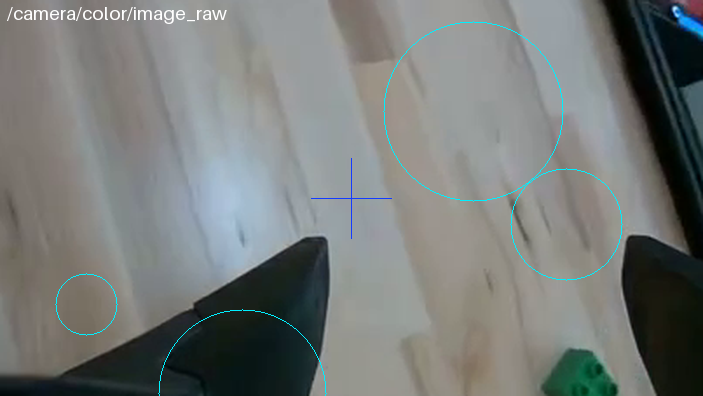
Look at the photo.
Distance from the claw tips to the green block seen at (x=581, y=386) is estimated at 25 cm.
